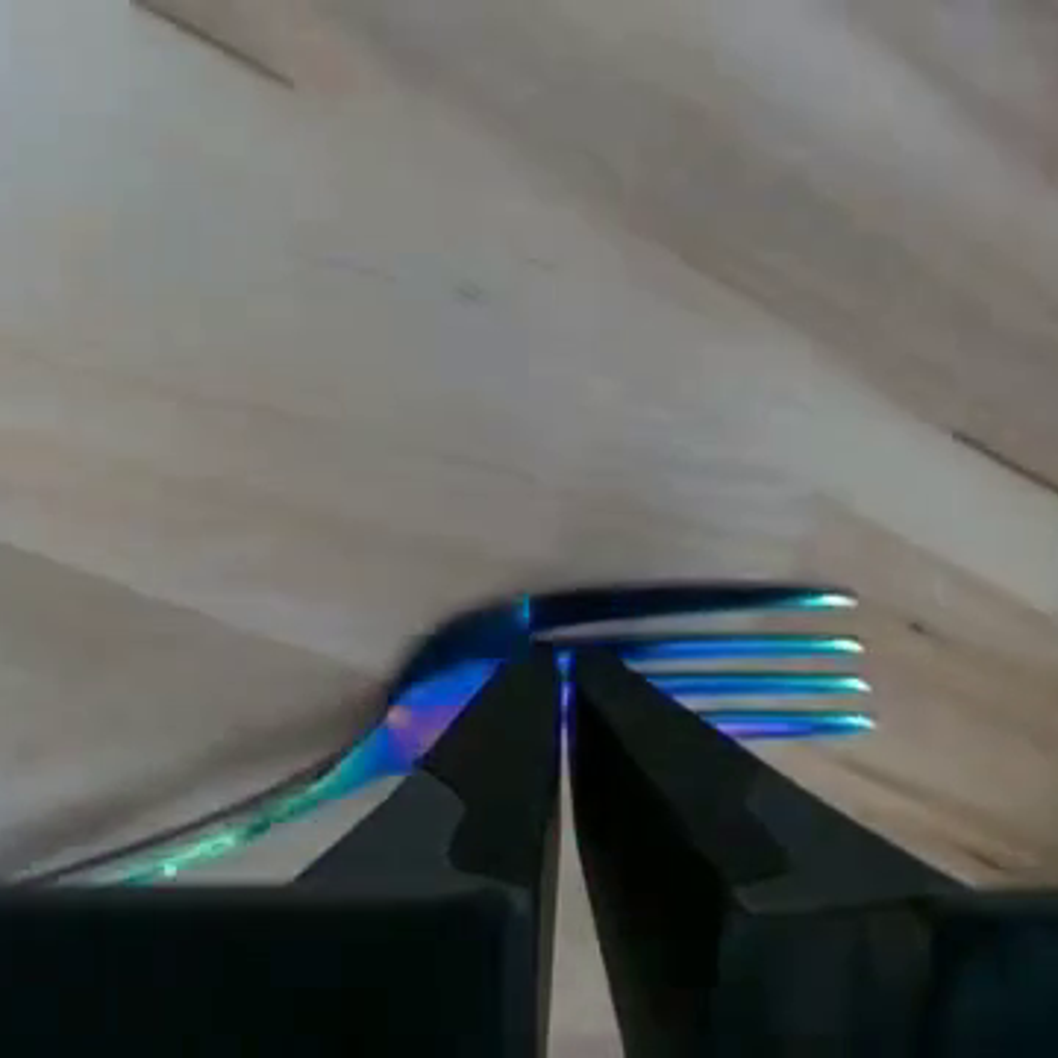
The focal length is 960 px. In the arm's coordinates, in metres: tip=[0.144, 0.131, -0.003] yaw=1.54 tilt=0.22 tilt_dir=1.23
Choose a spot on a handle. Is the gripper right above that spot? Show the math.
Handle: pixel (204, 847)
Spot straight below the gripper: (544, 637)
Offset right in the image ≈ -0.043 m
Offset up in the image ≈ -0.024 m
Image right, in the arm's axes = (cos(yaw), sin(yaw)) = (cos(1.54), sin(1.54)) = (0.031, 1.000)
Image up, in the arm's axes = (-sin(yaw), cos(yaw)) = (-1.000, 0.031)
Move = offset right · image right + offset up · image up = -0.043 · (0.031, 1.000) + (-0.024) · (-1.000, 0.031) = (0.023, -0.044) m
New position = tip + move = (0.144, 0.131) + (0.023, -0.044) = (0.167, 0.087) m
Distance to move = √(0.023² + (-0.044)²) = 0.050 m
Lined up (within 0.02 m)? 0.050 ≥ 0.02, so no
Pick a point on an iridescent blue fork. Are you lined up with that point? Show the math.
Iridescent blue fork: pixel (721, 674)
Spot straight below the gripper: (544, 637)
Offset right in the image ≈ 0.025 m
Offset up in the image ≈ -0.008 m
Image right, in the arm's axes = (cos(yaw), sin(yaw)) = (cos(1.54), sin(1.54)) = (0.031, 1.000)
Image up, in the arm's axes = (-sin(yaw), cos(yaw)) = (-1.000, 0.031)
Move = offset right · image right + offset up · image up = 0.025 · (0.031, 1.000) + (-0.008) · (-1.000, 0.031) = (0.009, 0.025) m
New position = tip + move = (0.144, 0.131) + (0.009, 0.025) = (0.153, 0.156) m
Distance to move = √(0.009² + 0.025²) = 0.027 m
Lined up (within 0.02 m)? 0.027 ≥ 0.02, so no
